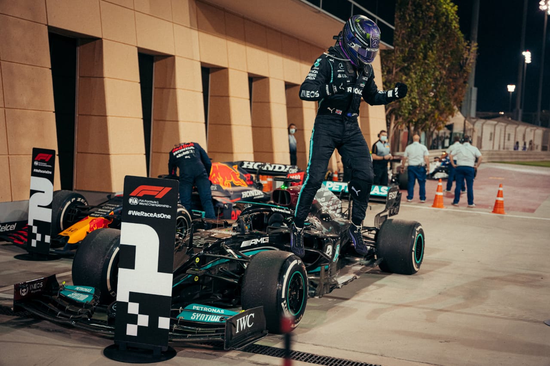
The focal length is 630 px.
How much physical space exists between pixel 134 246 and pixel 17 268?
3761 mm

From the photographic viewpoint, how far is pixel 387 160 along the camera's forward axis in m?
16.5

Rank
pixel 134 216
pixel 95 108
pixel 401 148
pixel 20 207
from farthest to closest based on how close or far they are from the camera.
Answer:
pixel 401 148 > pixel 95 108 > pixel 20 207 > pixel 134 216

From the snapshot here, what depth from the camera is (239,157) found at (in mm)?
17375

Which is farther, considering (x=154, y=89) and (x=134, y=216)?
(x=154, y=89)

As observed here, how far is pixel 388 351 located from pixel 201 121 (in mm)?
11196

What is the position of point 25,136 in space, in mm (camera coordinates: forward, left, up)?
(10539, 4190, 781)

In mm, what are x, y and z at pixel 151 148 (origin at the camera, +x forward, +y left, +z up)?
(15133, 2985, 841)

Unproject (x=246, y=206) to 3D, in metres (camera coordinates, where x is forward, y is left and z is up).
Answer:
(7.14, 0.33, -0.27)

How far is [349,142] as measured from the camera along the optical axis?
650 cm

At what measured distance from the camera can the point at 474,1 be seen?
149ft

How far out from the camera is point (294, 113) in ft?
74.3

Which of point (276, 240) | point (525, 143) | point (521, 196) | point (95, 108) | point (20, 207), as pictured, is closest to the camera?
point (276, 240)

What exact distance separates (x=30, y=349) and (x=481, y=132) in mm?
56650

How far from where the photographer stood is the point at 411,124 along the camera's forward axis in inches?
1353

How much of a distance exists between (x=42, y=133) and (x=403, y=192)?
1203 centimetres

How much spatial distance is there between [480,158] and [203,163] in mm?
8842

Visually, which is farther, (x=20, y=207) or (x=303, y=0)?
(x=303, y=0)

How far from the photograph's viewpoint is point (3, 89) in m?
10.1

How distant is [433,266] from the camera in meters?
8.59

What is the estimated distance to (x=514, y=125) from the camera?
65.4m

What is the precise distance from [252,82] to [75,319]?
15516 millimetres

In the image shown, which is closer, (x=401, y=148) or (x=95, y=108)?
(x=95, y=108)
